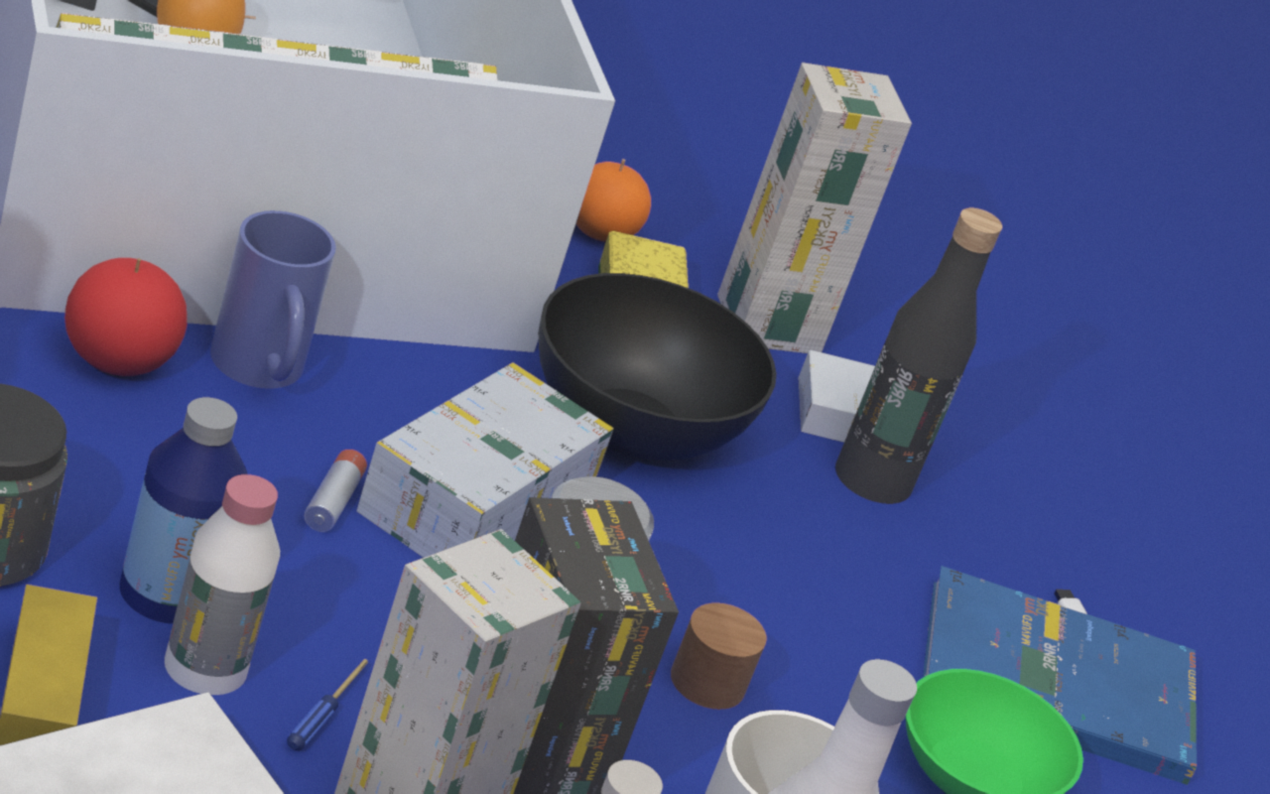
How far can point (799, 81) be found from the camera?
7.021 ft

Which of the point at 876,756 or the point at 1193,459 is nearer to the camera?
the point at 876,756

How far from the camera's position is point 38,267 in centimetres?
197.2

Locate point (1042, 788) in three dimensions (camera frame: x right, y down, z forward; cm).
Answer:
(26.4, 25.3, 186.3)

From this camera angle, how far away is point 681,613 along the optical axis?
192.5 cm

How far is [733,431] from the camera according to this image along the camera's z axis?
6.607 feet

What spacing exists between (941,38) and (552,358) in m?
0.874

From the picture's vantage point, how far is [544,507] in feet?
5.541

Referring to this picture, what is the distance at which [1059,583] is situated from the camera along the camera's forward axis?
2077 mm

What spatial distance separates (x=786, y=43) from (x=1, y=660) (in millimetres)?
1170

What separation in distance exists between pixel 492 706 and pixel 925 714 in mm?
400

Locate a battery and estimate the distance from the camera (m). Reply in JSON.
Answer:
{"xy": [335, 490], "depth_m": 1.892}

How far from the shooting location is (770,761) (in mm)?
1718

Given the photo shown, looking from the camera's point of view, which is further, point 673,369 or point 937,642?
point 673,369

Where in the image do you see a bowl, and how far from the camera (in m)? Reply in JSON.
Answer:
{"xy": [990, 736], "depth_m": 1.900}

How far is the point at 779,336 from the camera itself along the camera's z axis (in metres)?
2.211

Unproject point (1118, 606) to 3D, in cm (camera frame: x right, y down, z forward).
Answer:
(34.8, 15.1, 207.4)

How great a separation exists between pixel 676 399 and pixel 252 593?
506 mm
